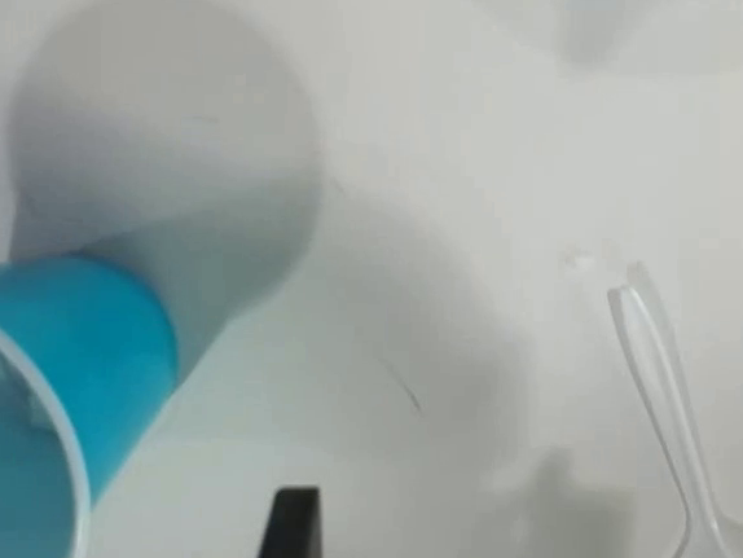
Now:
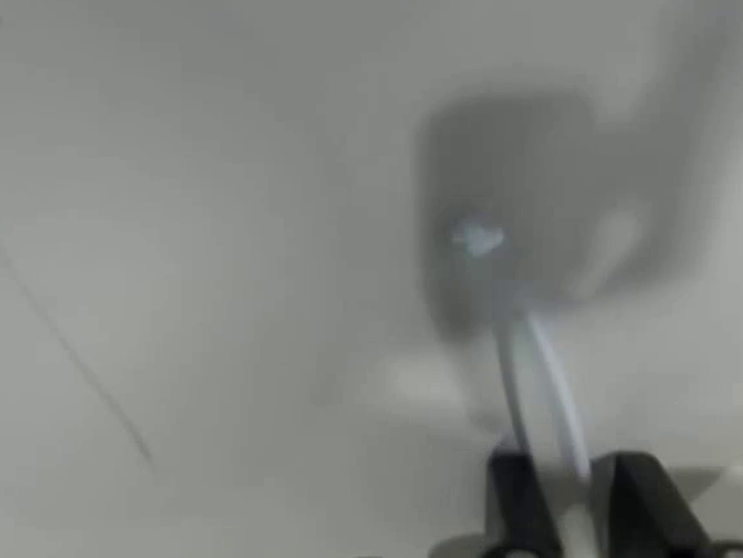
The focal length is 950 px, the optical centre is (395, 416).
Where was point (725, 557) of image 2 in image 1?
on the gripper
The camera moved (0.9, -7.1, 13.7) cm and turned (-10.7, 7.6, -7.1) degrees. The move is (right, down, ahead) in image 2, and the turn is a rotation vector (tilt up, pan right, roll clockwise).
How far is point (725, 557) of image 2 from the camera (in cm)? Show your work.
Same point in image 1: it moves with the camera, so can't triangulate
Depth ≈ 12.8 cm
